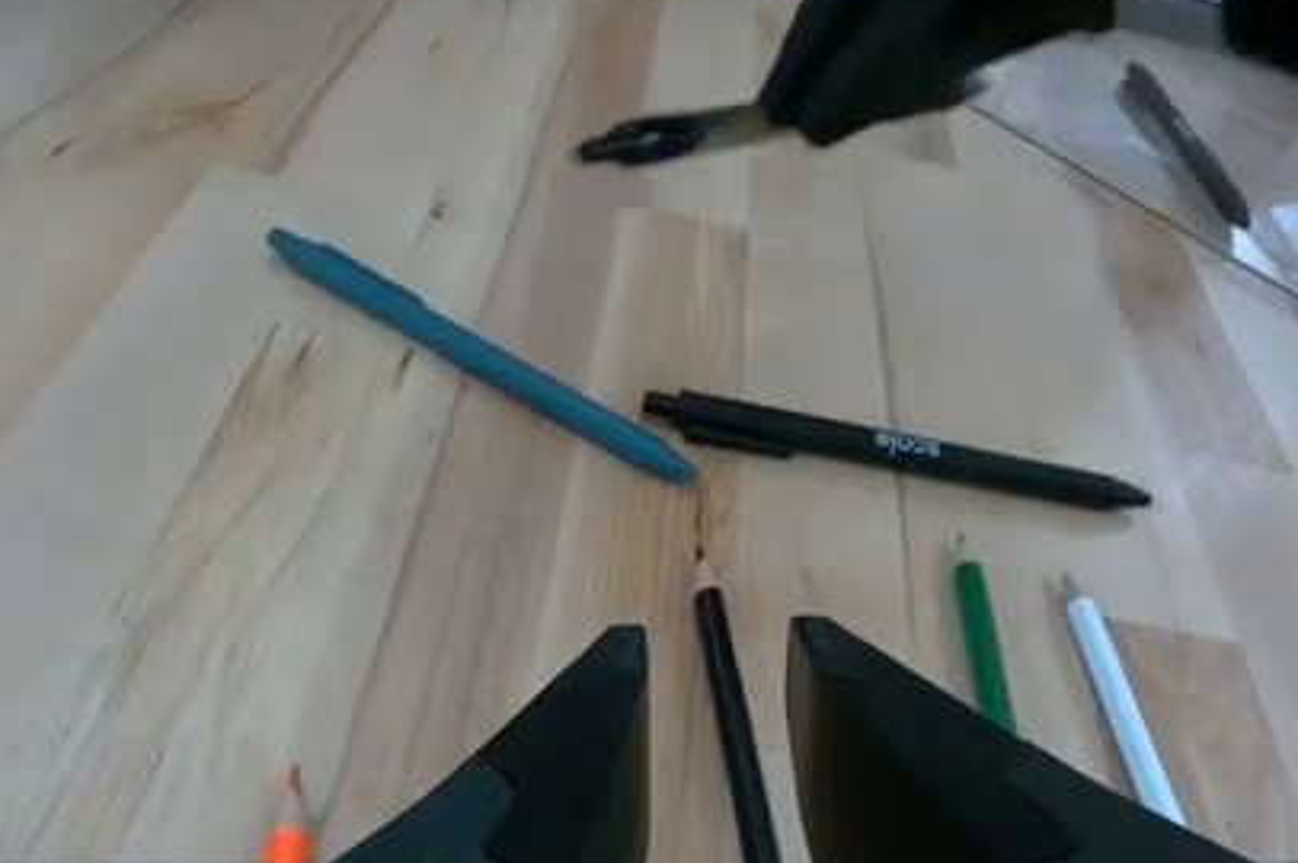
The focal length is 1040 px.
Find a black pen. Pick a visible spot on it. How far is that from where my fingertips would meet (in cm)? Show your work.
Where the fingertips would meet: at (713, 666), depth ~ 11.0 cm
Black pen: at (717, 423), depth ~ 28.1 cm
Forward = object depth - fingertip depth = 28.1 - 11.0 = 17.1 cm
Right of the fingertips ~ 1.7 cm
Down from the fingertips ~ -3.6 cm
Total distance = sqrt(forward**2 + right**2 + down**2) = sqrt(17.1**2 + 1.7**2 + (-3.6)**2) = 17.6 cm
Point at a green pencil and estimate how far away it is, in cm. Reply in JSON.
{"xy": [973, 599], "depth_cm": 25.4}
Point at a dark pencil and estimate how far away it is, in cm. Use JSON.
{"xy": [717, 647], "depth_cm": 23.1}
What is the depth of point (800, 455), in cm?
28.6
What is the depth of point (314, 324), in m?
0.287
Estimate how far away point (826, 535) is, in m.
0.266
